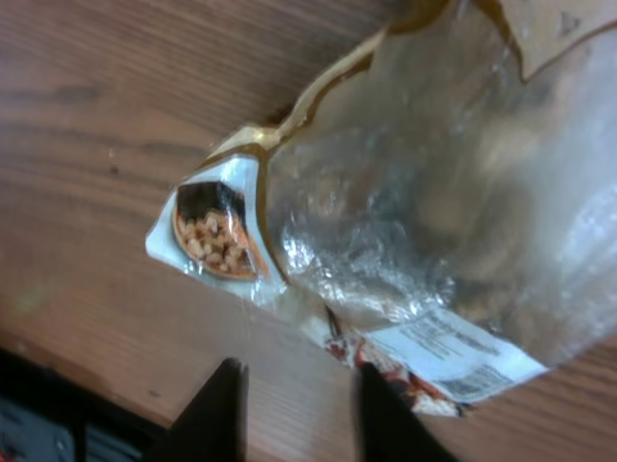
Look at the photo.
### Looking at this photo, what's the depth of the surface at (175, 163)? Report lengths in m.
Close to 0.173 m.

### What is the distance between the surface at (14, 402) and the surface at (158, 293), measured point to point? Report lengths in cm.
approx 13.4 cm

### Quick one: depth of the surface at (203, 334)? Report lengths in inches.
About 8.5 in.

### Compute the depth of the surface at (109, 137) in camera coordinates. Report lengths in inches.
The surface at (109, 137) sits about 7.0 in away.

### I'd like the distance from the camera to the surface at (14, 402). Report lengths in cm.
Around 25.4 cm.

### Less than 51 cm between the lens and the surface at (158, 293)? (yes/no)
Yes.

